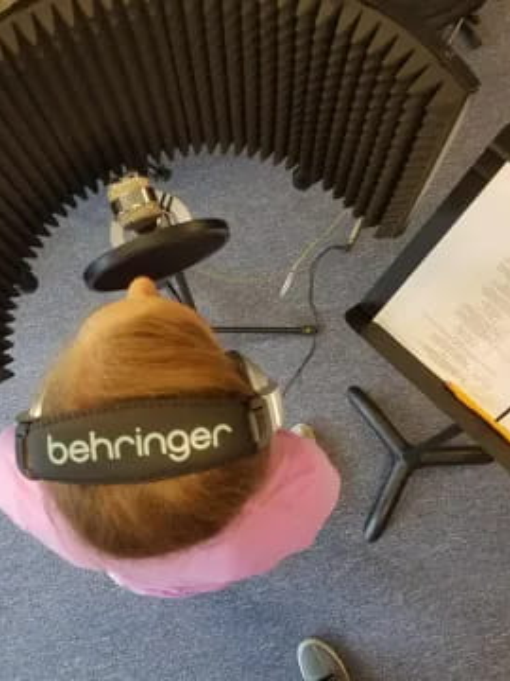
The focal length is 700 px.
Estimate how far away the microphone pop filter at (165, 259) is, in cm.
76.8
